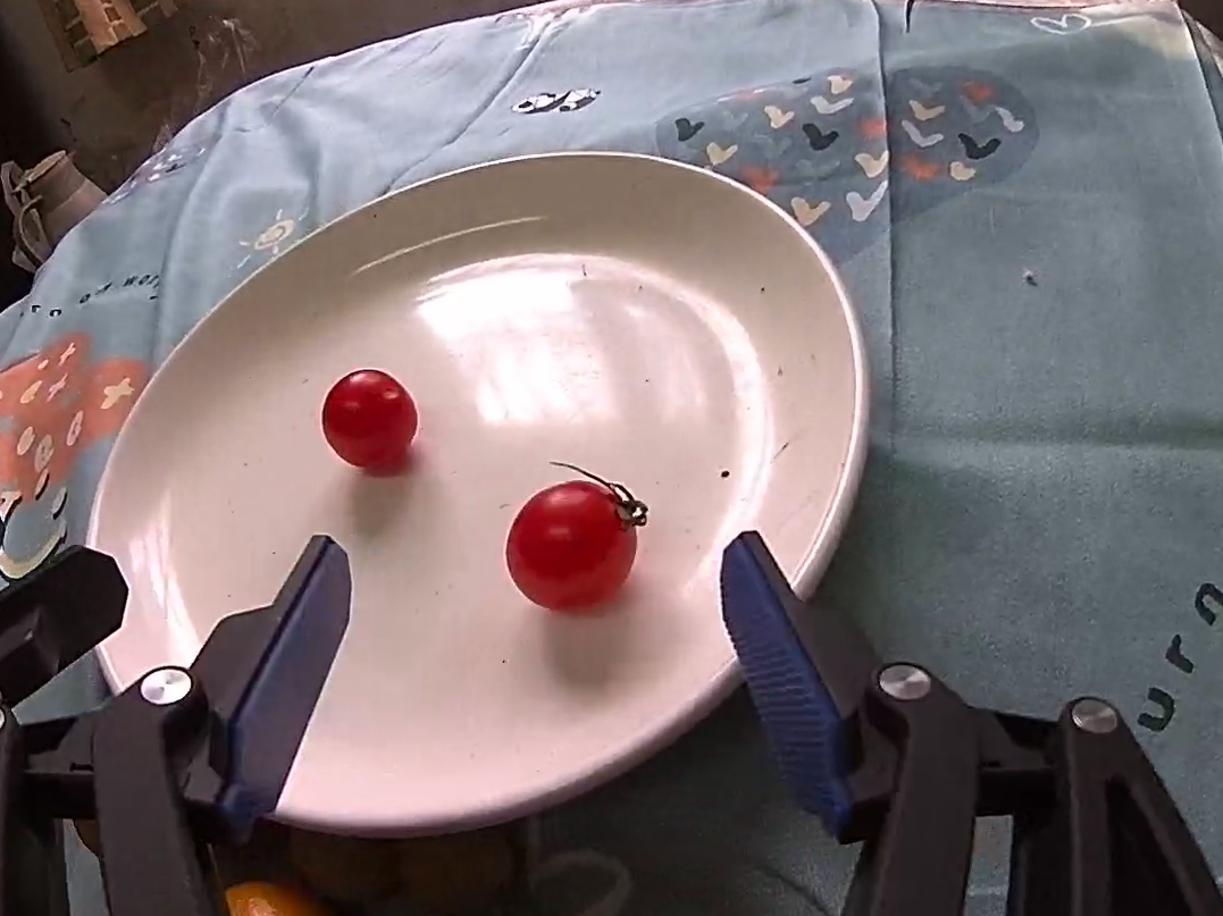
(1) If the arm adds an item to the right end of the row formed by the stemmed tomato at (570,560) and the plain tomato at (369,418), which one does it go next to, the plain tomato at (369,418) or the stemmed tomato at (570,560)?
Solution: The stemmed tomato.
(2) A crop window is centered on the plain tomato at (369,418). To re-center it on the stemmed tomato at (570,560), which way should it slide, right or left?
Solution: Right.
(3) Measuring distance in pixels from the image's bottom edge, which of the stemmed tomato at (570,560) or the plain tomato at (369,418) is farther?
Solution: The plain tomato.
